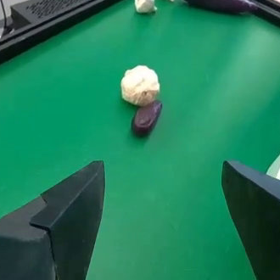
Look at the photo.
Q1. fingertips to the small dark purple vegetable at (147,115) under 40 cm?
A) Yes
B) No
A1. A) Yes

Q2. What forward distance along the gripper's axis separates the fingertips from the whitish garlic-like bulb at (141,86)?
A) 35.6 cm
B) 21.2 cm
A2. B) 21.2 cm

